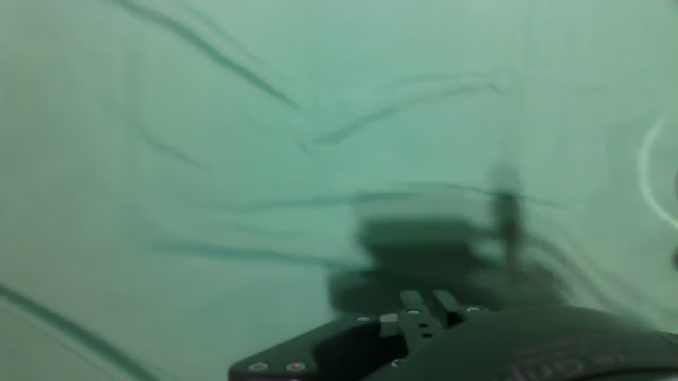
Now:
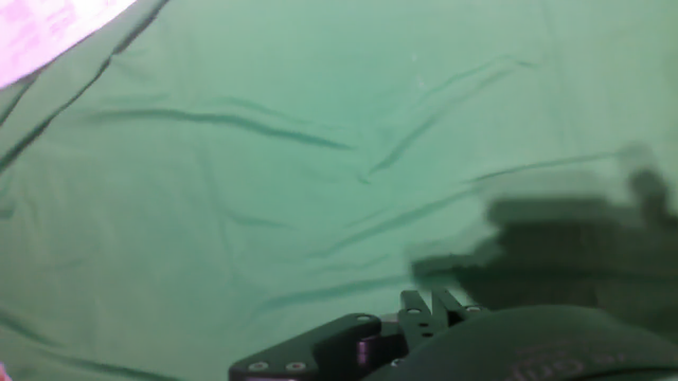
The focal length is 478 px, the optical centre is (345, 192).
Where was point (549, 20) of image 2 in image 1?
[527, 55]
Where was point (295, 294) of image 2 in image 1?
[190, 244]
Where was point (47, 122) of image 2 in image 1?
out of view
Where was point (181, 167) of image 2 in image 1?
[103, 67]
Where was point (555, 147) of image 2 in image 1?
[493, 176]
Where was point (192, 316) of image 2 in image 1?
[61, 236]
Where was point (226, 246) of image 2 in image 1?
[128, 169]
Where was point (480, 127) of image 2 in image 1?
[433, 134]
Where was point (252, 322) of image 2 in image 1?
[131, 260]
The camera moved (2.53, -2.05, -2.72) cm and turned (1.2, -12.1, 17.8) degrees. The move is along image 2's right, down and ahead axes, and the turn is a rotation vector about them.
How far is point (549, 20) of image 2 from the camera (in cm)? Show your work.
Same point in image 1: (527, 55)
Lens distortion: small
Without the rotation = (527, 55) rotated by (-1.2, 12.1, -17.8) degrees = (594, -17)
Disparity in x = 594 − 549 = 45 px
Pixels from centre = 594 − 345 = 249 px
Depth = (focal length × move right − pixels from centre × move ahead) / disparity = (478 × 2.53 − 249 × (-2.72)) / 45 = (1209.34 − (-677.28)) / 45 = 1886.62 / 45 = 41.9 cm
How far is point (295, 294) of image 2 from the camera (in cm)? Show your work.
Same point in image 1: (190, 244)
Lens distortion: small
Without the rotation = (190, 244) rotated by (-1.2, 12.1, -17.8) degrees = (318, 280)
Disparity in x = 318 − 295 = 23 px
Pixels from centre = 318 − 345 = -27 px
Depth = (focal length × move right − pixels from centre × move ahead) / disparity = (478 × 2.53 − (-27) × (-2.72)) / 23 = (1209.34 − 73.44) / 23 = 1135.9 / 23 = 49.4 cm
